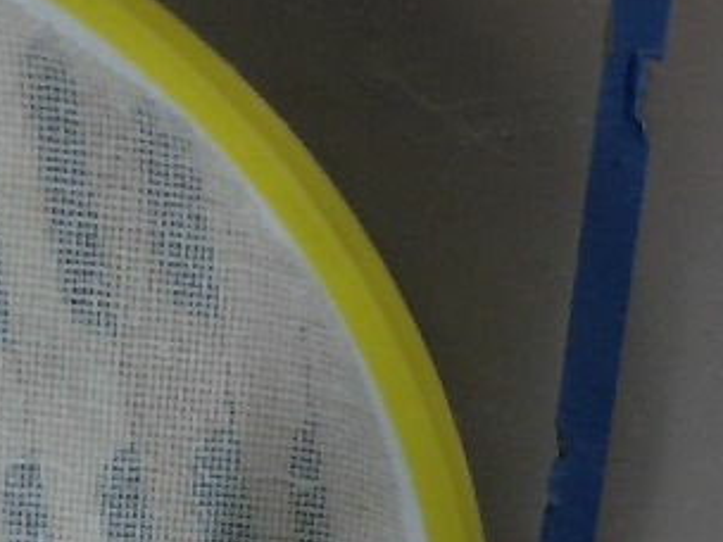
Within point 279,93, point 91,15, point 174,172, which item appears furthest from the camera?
point 279,93

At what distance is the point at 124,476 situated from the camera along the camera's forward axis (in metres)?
0.171

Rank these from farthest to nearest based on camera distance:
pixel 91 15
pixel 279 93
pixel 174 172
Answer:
1. pixel 279 93
2. pixel 174 172
3. pixel 91 15

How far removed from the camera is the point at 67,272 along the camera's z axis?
0.541ft

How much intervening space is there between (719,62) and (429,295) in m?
0.062

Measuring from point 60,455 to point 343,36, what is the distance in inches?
3.24

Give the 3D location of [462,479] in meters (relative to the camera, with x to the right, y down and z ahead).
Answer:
(0.012, 0.026, 0.136)

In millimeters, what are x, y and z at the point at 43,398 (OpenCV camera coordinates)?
(-49, 20, 168)

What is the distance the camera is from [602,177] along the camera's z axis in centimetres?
19.2

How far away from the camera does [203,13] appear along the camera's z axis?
0.604 feet

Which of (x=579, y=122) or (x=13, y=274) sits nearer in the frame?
(x=13, y=274)

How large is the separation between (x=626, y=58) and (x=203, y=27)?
0.232ft

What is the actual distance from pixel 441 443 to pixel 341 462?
3.7cm

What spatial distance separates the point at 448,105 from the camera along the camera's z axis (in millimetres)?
188

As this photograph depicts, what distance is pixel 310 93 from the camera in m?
0.187

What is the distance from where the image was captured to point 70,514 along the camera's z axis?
171 millimetres

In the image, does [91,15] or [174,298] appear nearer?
[91,15]

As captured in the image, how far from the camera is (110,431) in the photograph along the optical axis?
0.556ft

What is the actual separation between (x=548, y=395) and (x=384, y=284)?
0.240 ft

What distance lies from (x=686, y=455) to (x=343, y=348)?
0.074 m

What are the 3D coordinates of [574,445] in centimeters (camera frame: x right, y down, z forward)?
(3.8, 3.1, 19.8)

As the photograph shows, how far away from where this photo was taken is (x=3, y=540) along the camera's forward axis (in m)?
0.171
